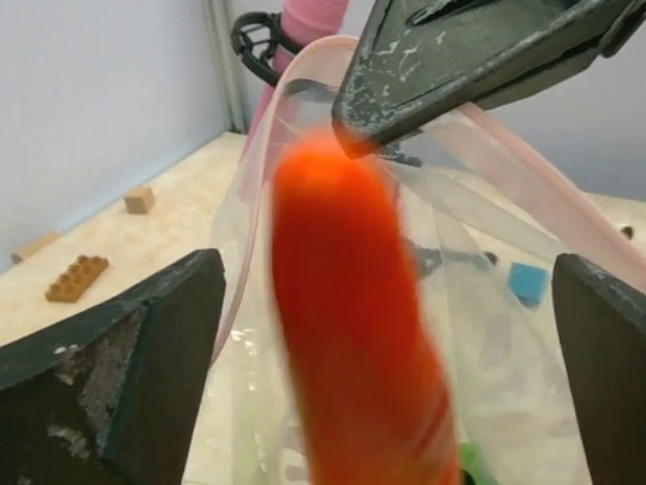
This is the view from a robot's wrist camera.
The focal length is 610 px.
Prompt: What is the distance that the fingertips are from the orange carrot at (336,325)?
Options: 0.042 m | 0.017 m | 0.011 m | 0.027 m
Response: 0.027 m

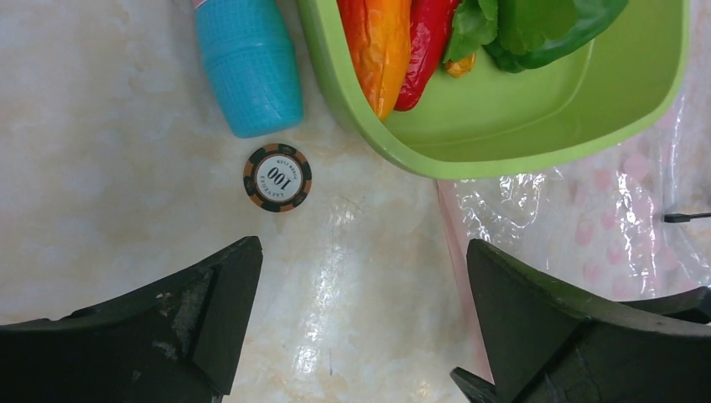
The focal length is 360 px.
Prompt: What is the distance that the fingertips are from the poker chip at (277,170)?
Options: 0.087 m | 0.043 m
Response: 0.087 m

